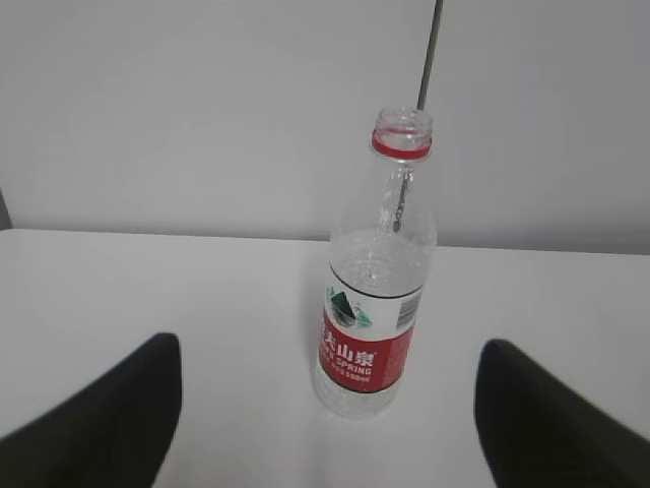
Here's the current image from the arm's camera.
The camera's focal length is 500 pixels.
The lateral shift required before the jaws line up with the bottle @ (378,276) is 0.03 m right.
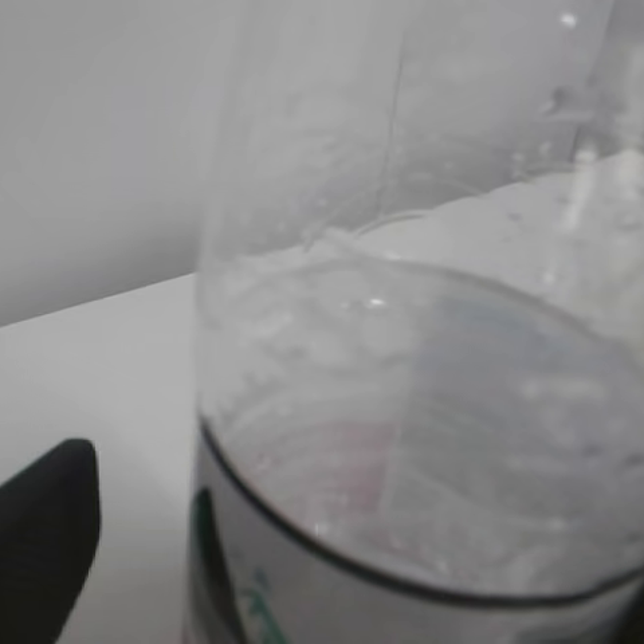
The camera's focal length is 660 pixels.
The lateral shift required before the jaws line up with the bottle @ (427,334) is 0.05 m right.
